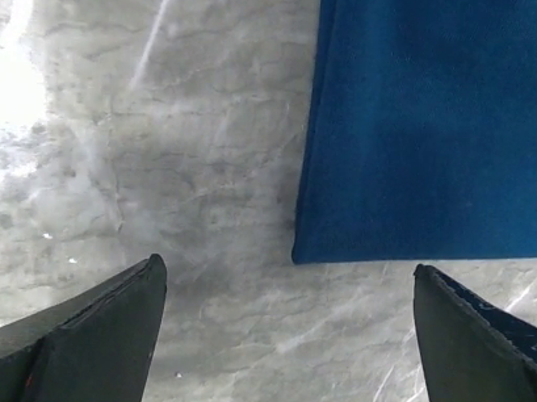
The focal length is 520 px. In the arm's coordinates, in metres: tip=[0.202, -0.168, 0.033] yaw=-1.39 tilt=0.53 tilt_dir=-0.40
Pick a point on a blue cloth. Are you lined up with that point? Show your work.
Blue cloth: pixel (521, 87)
Spot straight below the gripper: (267, 234)
Gap right in the image: about 0.084 m
Gap up in the image: about 0.045 m
Image right, in the arm's axes = (cos(yaw), sin(yaw)) = (cos(-1.39), sin(-1.39)) = (0.180, -0.984)
Image up, in the arm's axes = (-sin(yaw), cos(yaw)) = (0.984, 0.180)
Move = gap right * image right + gap up * image up = 0.084 * (0.180, -0.984) + 0.045 * (0.984, 0.180) = (0.059, -0.075) m
New position = tip + move = (0.202, -0.168) + (0.059, -0.075) = (0.261, -0.243) m
Length of the move = sqrt(0.059^2 + (-0.075)^2) = 0.095 m
Lined up (within 0.02 m)? 0.095 >= 0.02, so no
